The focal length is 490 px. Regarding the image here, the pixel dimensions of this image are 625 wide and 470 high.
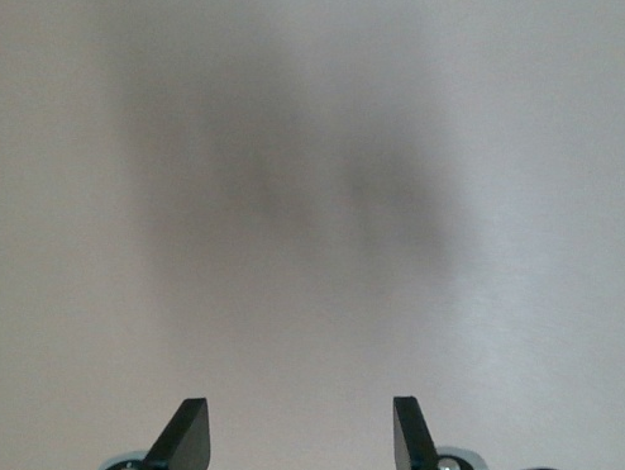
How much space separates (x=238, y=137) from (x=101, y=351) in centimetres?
21.1

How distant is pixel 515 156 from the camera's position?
1.085 feet

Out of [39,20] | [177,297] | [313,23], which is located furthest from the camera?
[39,20]

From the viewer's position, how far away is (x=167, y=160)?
400 mm

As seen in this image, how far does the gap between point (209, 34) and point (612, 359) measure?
0.38 meters

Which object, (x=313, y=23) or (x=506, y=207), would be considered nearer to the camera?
(x=506, y=207)

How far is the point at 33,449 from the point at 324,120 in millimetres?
375

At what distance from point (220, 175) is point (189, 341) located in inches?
5.28

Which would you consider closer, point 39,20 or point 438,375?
point 438,375

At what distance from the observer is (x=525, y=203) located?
1.081 feet

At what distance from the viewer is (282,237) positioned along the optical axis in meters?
0.38

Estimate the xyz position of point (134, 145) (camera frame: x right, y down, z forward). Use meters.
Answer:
(-0.146, -0.074, 0.408)

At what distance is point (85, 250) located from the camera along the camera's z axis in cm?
41.8

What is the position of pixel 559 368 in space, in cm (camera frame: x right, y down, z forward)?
(16.9, 9.1, 32.6)

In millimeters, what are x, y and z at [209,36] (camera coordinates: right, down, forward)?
(-81, -157, 389)

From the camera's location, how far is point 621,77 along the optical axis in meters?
0.31

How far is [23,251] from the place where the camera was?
16.89 inches

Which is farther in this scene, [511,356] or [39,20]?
[39,20]

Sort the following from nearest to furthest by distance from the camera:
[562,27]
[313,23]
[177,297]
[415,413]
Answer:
[415,413] → [562,27] → [313,23] → [177,297]

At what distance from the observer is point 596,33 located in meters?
0.32

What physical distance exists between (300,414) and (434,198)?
191 mm

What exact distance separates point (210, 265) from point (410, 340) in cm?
16.4

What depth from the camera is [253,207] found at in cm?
38.0
